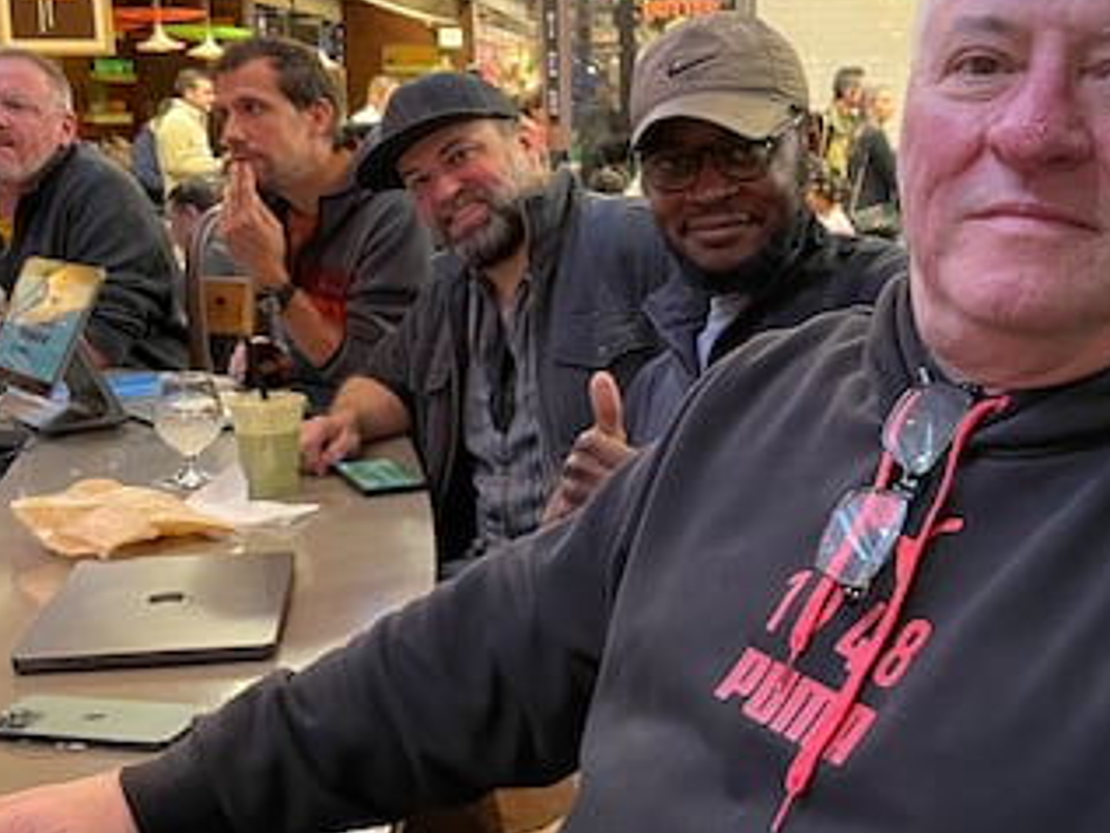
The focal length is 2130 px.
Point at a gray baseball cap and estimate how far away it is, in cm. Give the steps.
Location: (719, 75)
Edges: (635, 82), (807, 71)
Size in pixels = √((807 - 635)² + (82 - 71)²) = 172 px
Actual size ≈ 19.8 cm
Distance from the camera = focal length × actual size / size in pixels = 2130 × 19.8 / 172 = 245.2 cm
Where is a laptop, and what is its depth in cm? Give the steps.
Location: (162, 614)
Edges: (22, 635), (288, 593)
Size in pixels = √((288 - 22)² + (635 - 593)²) = 269 px
Actual size ≈ 24.3 cm
Distance from the camera = focal length × actual size / size in pixels = 2130 × 24.3 / 269 = 192.4 cm
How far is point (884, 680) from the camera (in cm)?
142.6
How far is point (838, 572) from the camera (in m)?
1.480
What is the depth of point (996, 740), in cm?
136.4
